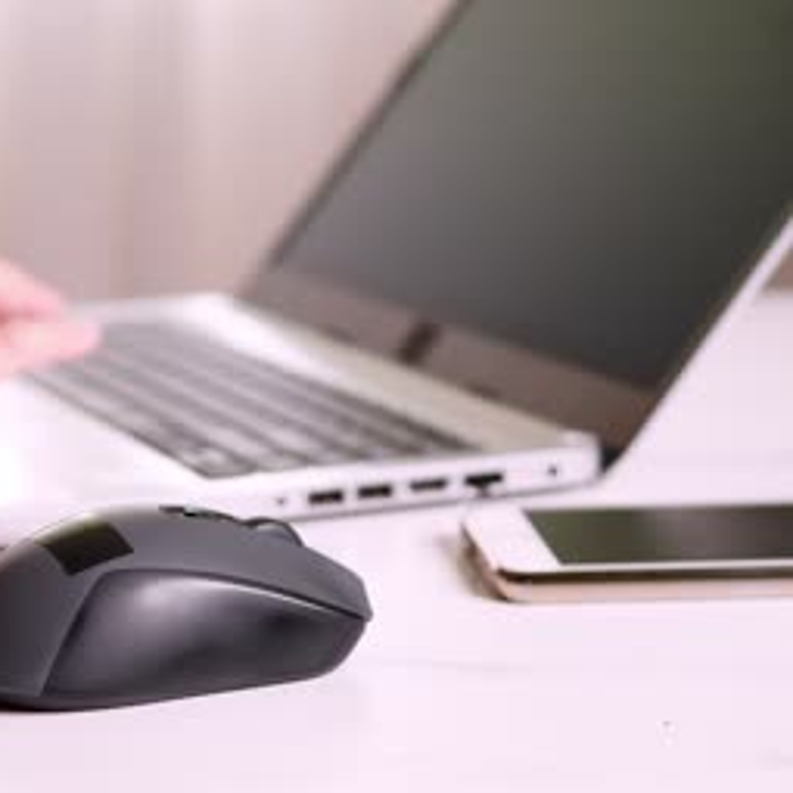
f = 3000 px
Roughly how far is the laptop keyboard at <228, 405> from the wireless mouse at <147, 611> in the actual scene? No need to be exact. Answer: Around 264 millimeters.
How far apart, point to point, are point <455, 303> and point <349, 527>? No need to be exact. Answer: Around 212 millimeters.
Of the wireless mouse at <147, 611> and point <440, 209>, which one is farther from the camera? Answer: Point <440, 209>.
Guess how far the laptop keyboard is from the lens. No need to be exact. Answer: Around 950 millimeters.
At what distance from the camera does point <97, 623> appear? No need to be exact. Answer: Around 689 millimeters.
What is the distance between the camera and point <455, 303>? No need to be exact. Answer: Around 1031 millimeters.
